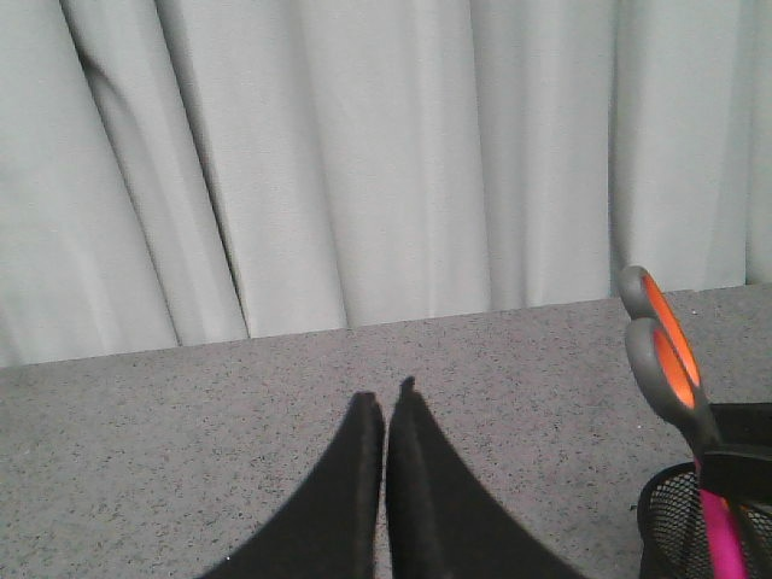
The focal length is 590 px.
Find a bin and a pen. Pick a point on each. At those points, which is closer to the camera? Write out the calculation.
Bin: at (682, 518), depth ≈ 29.4 cm
Pen: at (724, 531), depth ≈ 22.8 cm
Comparison: 22.8 < 29.4
Closer: pen
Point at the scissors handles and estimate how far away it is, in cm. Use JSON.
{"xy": [664, 350], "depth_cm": 23.8}
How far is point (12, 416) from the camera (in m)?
0.549
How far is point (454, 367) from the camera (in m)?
0.563
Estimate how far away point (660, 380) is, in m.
0.231
